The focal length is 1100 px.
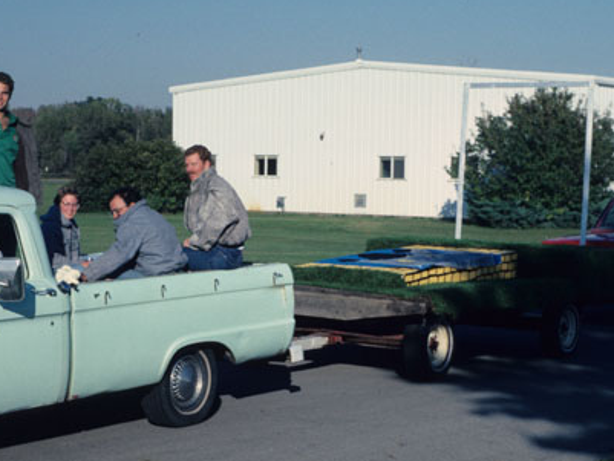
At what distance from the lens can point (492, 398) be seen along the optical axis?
10254 millimetres

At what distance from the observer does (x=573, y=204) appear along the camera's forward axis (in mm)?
40329

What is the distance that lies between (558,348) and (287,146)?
37.8 m

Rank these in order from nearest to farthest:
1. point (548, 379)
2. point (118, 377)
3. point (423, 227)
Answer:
point (118, 377) → point (548, 379) → point (423, 227)

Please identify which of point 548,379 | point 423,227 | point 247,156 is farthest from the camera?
point 247,156

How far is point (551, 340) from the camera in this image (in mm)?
12730

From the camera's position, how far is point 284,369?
38.3 ft

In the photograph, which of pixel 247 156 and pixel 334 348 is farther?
pixel 247 156

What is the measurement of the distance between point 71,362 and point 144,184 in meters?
40.4

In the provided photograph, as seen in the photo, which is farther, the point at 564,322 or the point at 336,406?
the point at 564,322

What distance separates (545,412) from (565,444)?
1.22m

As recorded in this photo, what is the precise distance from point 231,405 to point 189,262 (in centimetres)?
133

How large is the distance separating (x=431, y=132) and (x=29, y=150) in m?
37.7

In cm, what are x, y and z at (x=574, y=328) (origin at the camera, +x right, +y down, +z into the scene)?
(315, 115, 1305)

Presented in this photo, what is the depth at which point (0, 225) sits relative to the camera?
7.30 m

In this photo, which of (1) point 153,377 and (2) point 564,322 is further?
(2) point 564,322

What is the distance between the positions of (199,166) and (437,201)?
36286 mm

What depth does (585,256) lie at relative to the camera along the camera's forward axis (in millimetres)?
13209

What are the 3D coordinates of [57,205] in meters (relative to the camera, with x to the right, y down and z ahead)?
(-2.45, -0.24, 10.67)

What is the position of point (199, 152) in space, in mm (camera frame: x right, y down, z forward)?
(-1025, -747, 10457)

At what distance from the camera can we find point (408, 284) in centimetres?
1092

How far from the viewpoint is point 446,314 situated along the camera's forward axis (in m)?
10.8

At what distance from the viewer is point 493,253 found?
41.6 ft
